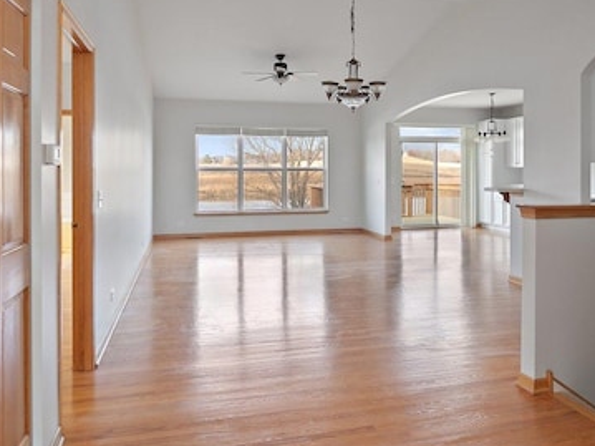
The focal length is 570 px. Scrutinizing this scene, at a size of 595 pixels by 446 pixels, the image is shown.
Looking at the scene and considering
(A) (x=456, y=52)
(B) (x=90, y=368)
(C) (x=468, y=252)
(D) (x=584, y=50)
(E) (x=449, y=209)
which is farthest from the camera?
(E) (x=449, y=209)

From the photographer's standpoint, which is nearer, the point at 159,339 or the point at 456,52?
the point at 159,339

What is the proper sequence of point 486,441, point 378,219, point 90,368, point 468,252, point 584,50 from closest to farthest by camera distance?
point 486,441, point 90,368, point 584,50, point 468,252, point 378,219

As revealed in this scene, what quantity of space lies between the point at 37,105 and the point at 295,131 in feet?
26.8

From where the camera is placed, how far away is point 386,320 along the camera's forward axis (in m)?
4.64

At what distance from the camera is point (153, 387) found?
11.0 ft

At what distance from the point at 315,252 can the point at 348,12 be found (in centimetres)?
338

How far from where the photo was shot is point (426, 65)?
7388 millimetres

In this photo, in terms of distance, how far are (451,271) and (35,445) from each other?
528 cm

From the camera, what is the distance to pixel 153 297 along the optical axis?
5.56m

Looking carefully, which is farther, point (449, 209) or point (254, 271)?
point (449, 209)

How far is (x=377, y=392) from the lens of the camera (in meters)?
3.21

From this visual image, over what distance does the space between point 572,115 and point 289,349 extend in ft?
10.8

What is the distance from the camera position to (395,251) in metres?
8.41

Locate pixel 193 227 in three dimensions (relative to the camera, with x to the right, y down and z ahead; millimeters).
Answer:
(-1821, 64, 10088)

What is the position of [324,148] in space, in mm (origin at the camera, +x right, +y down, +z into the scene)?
(501, -1402, 10442)

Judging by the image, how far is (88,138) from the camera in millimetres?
3504

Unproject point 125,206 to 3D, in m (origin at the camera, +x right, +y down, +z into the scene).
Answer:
(-1.62, -0.17, 5.43)

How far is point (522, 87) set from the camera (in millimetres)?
5488

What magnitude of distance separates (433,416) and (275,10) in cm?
520

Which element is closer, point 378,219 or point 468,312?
point 468,312

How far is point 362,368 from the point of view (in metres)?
3.58

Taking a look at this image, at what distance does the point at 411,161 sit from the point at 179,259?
559 cm
